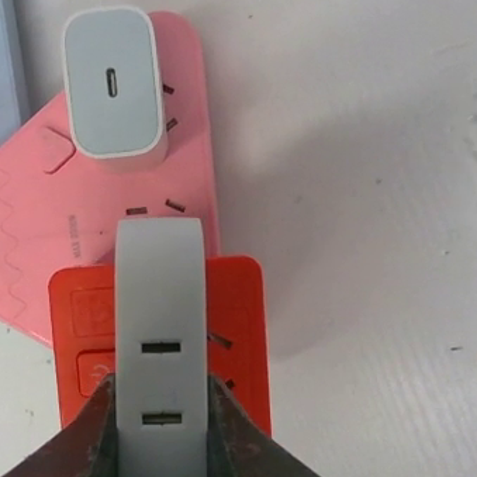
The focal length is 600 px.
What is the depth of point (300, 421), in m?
0.268
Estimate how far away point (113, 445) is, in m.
0.103
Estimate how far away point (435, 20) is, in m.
0.206
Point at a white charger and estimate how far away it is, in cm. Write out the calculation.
Position in the image: (109, 40)
Edge pixels: (67, 94), (161, 84)
Size in pixels = √((161 - 67)² + (94 - 84)²) = 95 px
True size ≈ 2.8 cm
Depth = focal length × true size / size in pixels = 600 × 2.8 / 95 = 17.7 cm
